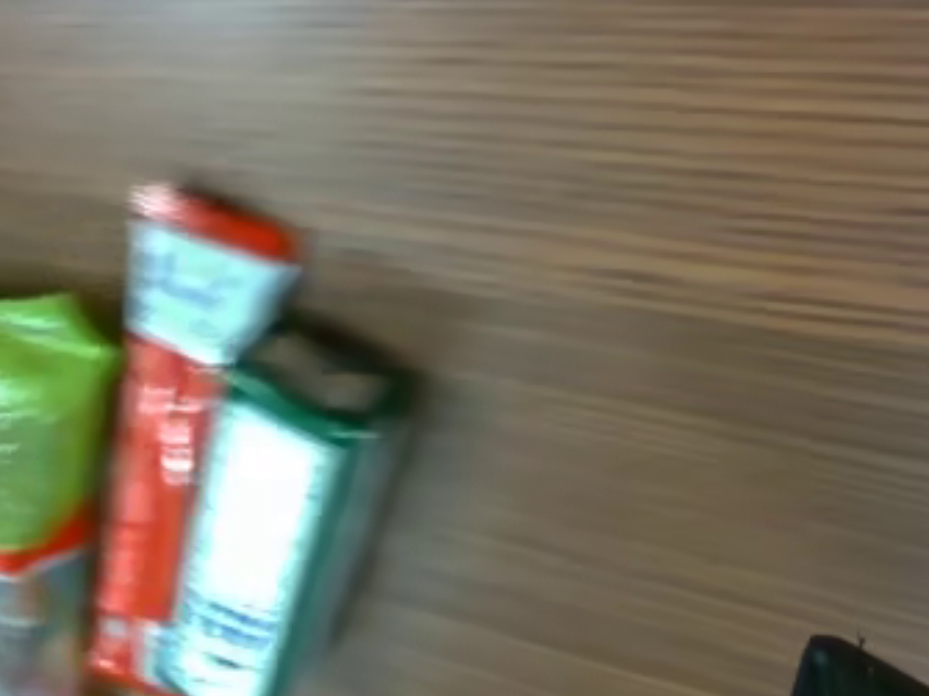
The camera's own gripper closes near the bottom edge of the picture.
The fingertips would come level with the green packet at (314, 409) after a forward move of 77 mm.
